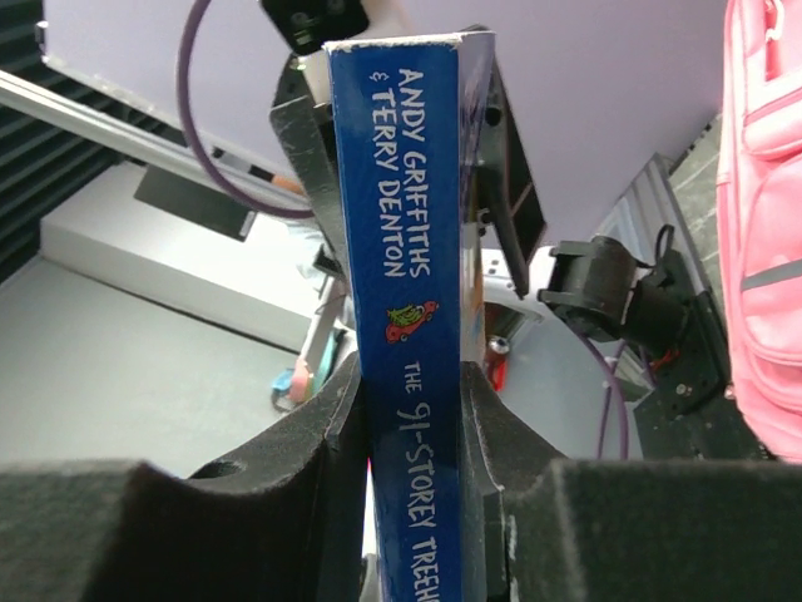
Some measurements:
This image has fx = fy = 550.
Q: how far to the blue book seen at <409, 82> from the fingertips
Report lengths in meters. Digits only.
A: 0.078
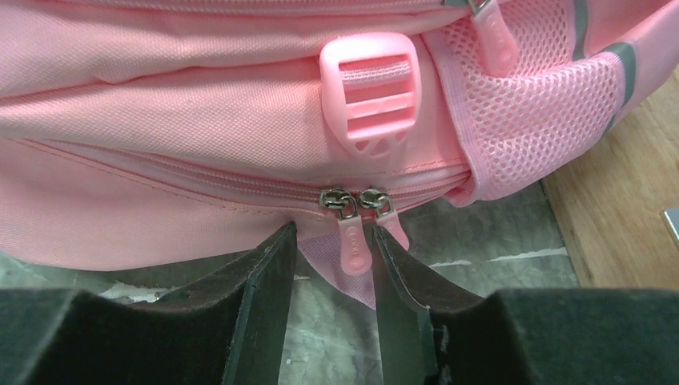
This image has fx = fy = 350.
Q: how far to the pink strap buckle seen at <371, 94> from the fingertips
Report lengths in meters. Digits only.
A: 0.063
